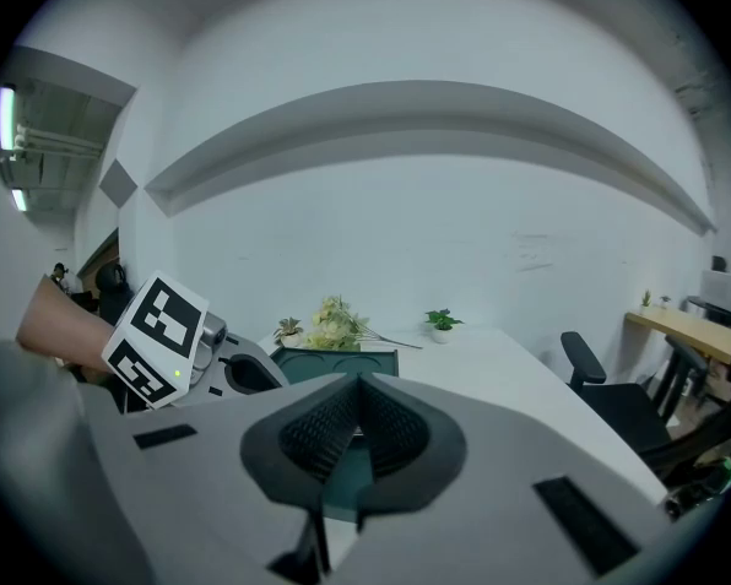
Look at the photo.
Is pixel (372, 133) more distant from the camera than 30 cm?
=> yep
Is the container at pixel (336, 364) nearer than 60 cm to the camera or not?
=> yep
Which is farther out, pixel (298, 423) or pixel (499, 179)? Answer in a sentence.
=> Looking at pixel (298, 423) and pixel (499, 179), the one further back is pixel (499, 179).
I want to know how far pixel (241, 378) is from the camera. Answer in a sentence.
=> In camera coordinates, pixel (241, 378) has a depth of 17.9 cm.
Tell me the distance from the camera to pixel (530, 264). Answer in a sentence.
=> The distance from the camera to pixel (530, 264) is 50.0 cm.
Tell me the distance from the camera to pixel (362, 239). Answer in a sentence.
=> The camera depth at pixel (362, 239) is 56.4 cm.
